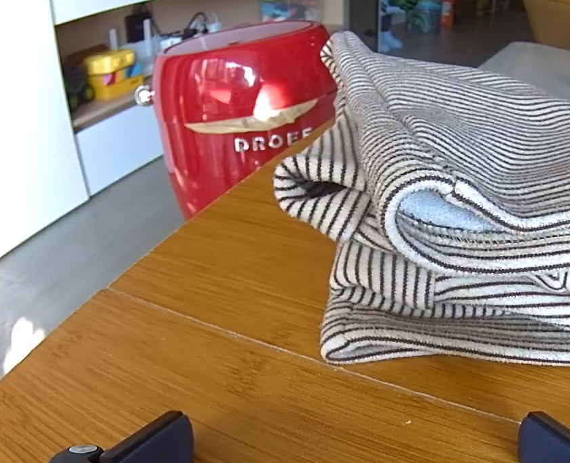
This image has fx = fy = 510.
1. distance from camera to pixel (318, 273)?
22.5 cm
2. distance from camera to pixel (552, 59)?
118.3 cm
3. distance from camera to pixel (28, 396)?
17.2 cm
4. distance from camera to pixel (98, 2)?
136.3 cm
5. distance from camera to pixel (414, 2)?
299.6 cm
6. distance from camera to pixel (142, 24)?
184.0 cm
